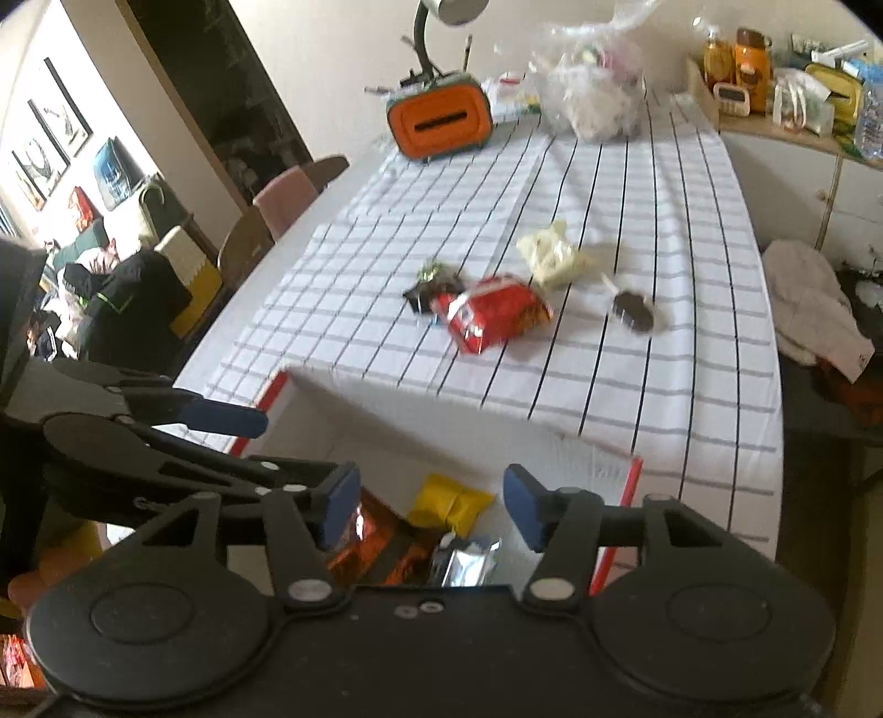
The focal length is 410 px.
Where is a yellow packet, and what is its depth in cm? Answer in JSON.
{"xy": [450, 500], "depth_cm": 30.0}
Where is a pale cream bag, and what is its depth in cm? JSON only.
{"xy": [552, 257], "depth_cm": 41.8}
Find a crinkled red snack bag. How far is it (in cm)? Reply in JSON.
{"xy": [497, 321], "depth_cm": 38.2}
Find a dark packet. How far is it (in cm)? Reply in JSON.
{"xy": [431, 293], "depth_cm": 44.3}
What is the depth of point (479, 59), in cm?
85.0
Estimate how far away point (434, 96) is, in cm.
61.2
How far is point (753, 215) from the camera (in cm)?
60.7
